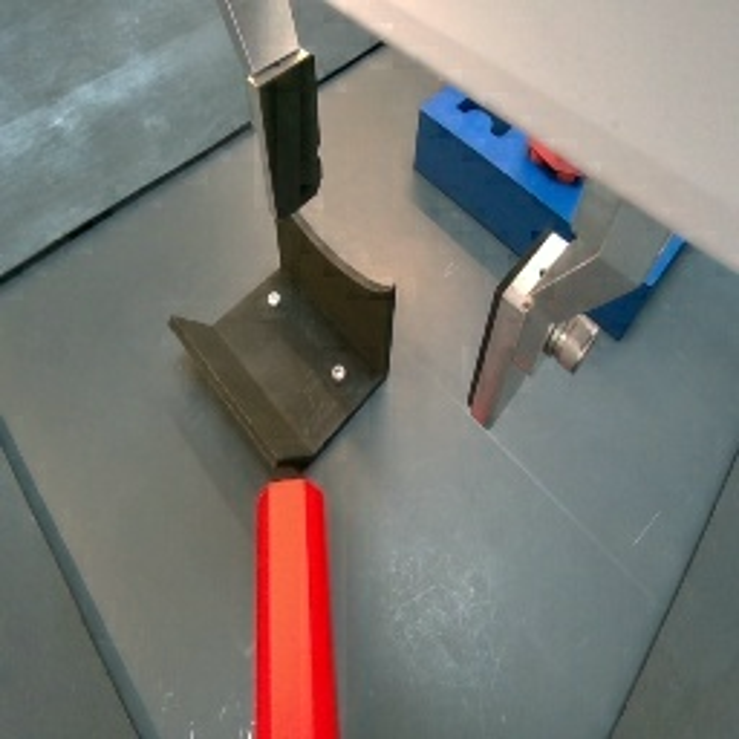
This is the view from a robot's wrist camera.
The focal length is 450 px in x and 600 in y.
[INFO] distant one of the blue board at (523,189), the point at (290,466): The blue board at (523,189)
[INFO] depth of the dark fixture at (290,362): 338 millimeters
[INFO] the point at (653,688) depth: 242 millimeters
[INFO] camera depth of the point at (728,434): 328 millimeters
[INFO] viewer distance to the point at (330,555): 283 millimeters
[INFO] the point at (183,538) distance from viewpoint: 286 millimeters
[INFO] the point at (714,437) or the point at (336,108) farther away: The point at (336,108)
